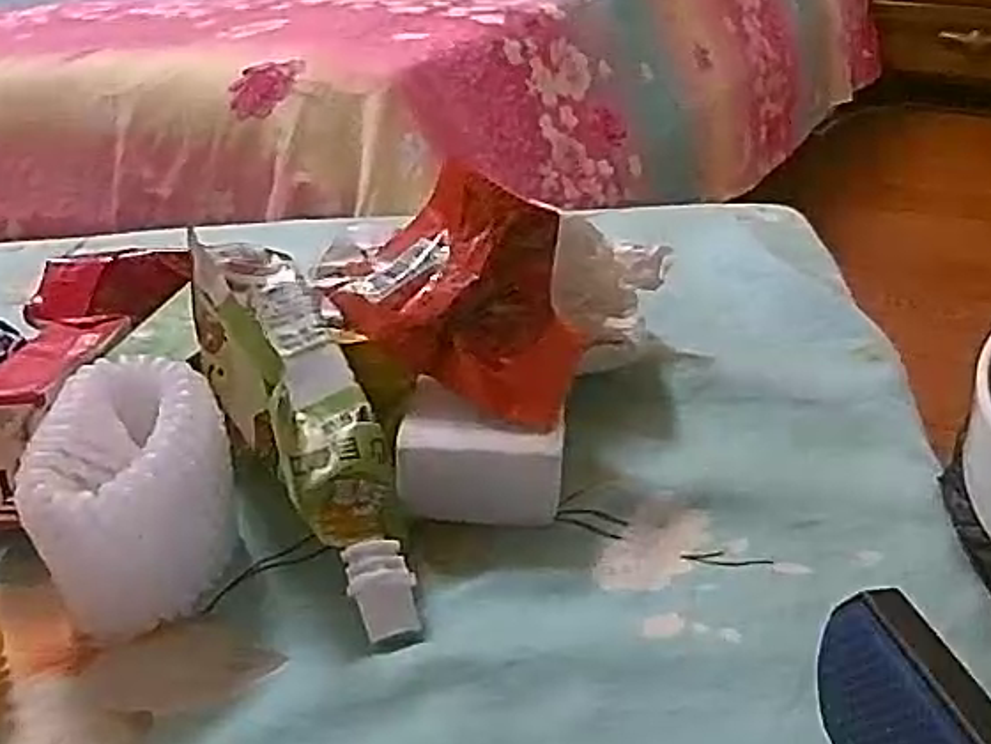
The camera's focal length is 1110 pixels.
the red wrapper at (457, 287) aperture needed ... 0.069 metres
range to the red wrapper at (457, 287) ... 0.324 metres
